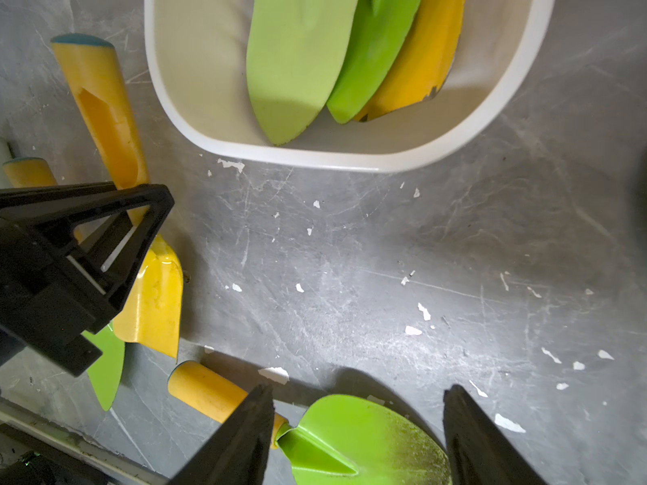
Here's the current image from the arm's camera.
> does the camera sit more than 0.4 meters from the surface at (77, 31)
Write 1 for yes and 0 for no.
0
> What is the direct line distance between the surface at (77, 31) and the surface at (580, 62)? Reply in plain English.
Measured in 3D, the distance from the surface at (77, 31) to the surface at (580, 62) is 0.367 meters.
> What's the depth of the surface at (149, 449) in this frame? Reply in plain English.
The estimated depth of the surface at (149, 449) from the camera is 0.279 meters.
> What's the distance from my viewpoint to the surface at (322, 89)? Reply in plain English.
Along the camera's viewing axis, the surface at (322, 89) is 0.141 meters out.
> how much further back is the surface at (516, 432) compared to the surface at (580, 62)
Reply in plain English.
Relative to the camera, the surface at (516, 432) is deeper than the surface at (580, 62) by 0.027 meters.
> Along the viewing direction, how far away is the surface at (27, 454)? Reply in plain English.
From the viewpoint of this photo, the surface at (27, 454) is 0.338 meters away.
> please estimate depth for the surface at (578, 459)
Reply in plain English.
The z-distance from the camera to the surface at (578, 459) is 0.134 meters.
